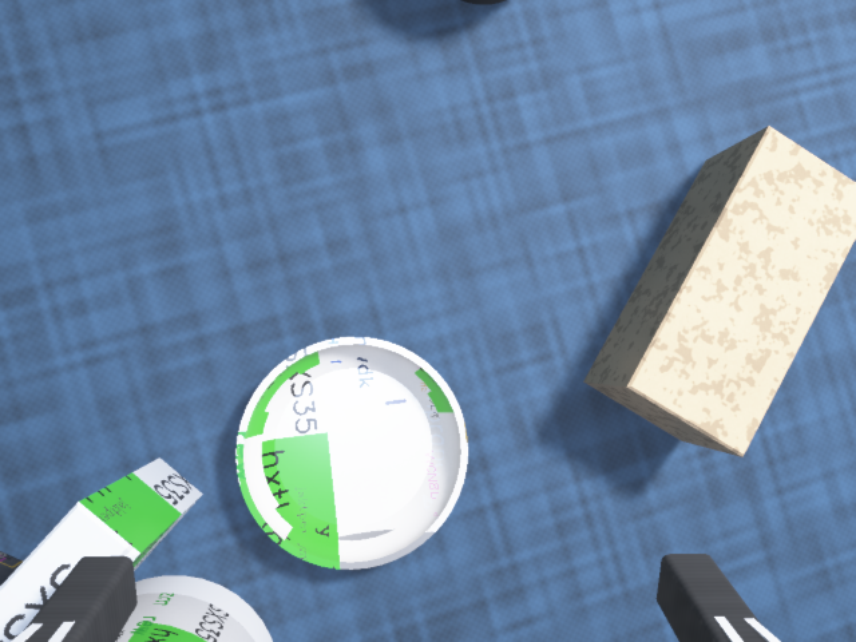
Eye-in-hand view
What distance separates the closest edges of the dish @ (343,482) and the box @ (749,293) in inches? 1.8
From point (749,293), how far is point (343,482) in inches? 5.4
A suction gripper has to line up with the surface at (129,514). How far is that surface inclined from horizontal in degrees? 90
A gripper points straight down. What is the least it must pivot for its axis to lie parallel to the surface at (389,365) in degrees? 44
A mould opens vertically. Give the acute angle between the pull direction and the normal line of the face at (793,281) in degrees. 0
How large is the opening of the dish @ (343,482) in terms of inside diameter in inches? 2.6
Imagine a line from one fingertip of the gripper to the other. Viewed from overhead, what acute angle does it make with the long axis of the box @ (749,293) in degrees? 60
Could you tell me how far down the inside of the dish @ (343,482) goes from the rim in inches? 0.5
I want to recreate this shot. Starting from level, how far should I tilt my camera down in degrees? 83
